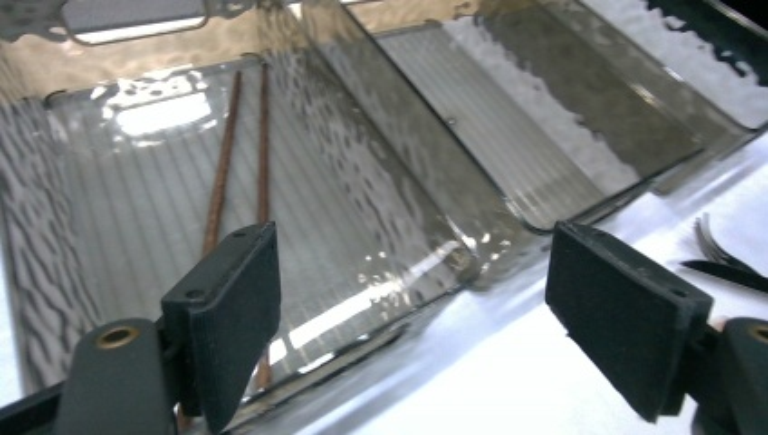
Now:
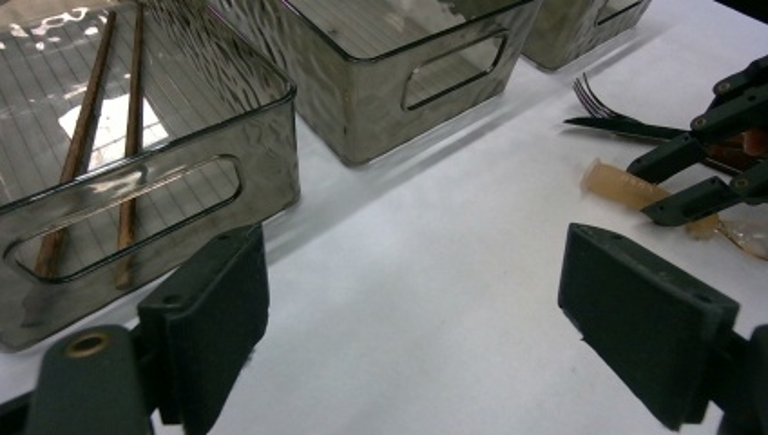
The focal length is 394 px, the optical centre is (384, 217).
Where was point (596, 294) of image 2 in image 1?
on the gripper
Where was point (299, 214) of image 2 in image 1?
[425, 341]
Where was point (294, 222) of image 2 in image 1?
[420, 350]
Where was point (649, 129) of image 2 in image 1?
[765, 283]
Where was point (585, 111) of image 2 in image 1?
[700, 251]
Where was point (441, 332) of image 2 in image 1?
out of view
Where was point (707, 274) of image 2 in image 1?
out of view
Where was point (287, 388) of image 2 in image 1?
out of view
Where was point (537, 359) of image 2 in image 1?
out of view
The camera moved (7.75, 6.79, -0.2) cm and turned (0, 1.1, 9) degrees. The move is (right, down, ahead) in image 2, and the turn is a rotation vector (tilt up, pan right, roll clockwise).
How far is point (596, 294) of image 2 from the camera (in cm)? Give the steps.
Same point in image 1: it moves with the camera, so can't triangulate
Depth: about 8.5 cm
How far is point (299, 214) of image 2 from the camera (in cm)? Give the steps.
Same point in image 1: (425, 341)
Lens distortion: small
With the camera's turn undone = (425, 341) rotated by (0, -1.1, -9) degrees = (436, 333)
Shift in x = 436 - 299 = 137 px
Pixels from centre = 436 - 384 = 52 px
Depth = (focal length * move right - pixels from centre * move ahead) / shift = (394 * 7.75 - 52 * (-0.2)) / 137 = (3053.5 - (-10.4)) / 137 = 3063.9 / 137 = 22.4 cm
